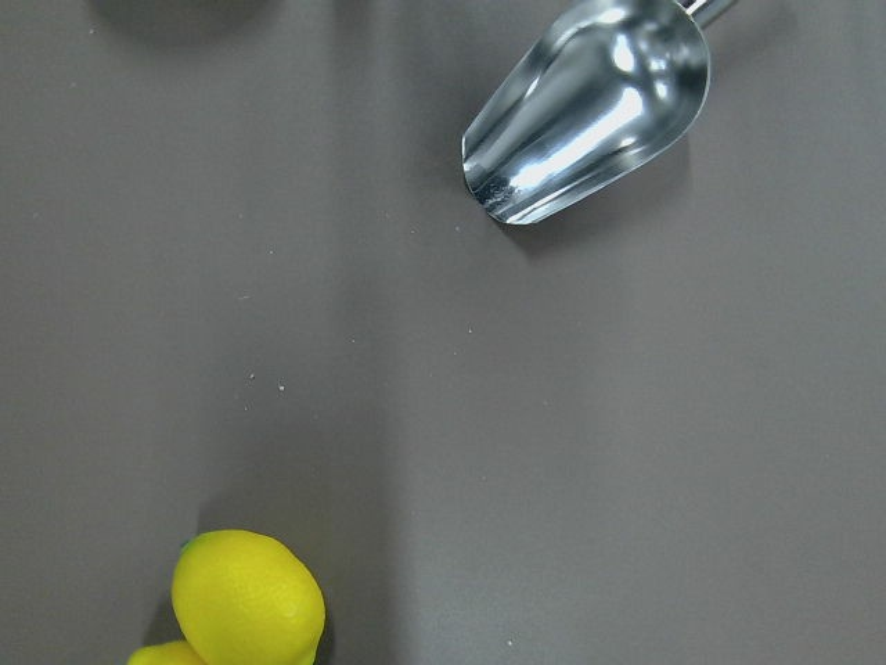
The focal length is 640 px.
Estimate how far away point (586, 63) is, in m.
0.36
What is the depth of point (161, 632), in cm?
37.6
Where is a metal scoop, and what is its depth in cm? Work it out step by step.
Position in the image: (587, 111)
Opposite edges: (537, 41), (662, 152)
Apparent size = sqrt((662 - 537)^2 + (152 - 41)^2) = 167 px
Real size ≈ 9.5 cm
Depth = focal length * real size / apparent size = 640 * 9.5 / 167 = 36.4 cm
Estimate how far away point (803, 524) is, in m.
0.36
